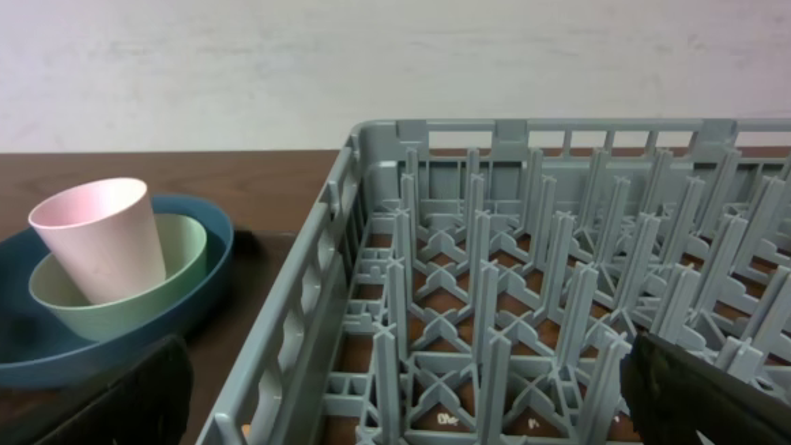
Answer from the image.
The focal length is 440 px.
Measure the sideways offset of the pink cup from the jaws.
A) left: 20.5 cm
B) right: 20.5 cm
A)
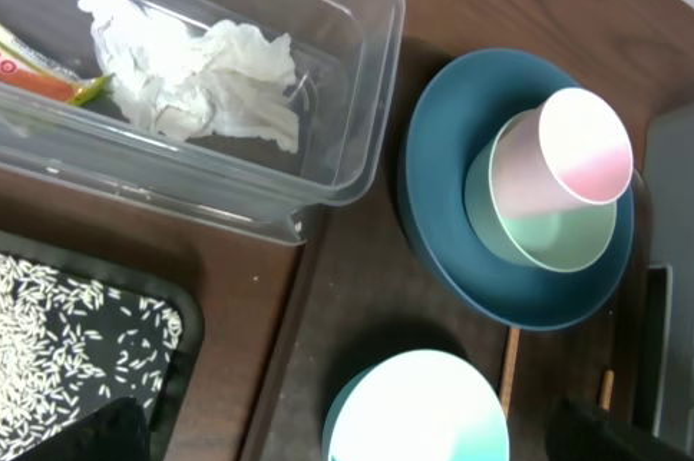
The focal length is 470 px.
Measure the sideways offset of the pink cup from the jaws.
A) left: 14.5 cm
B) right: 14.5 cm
B)
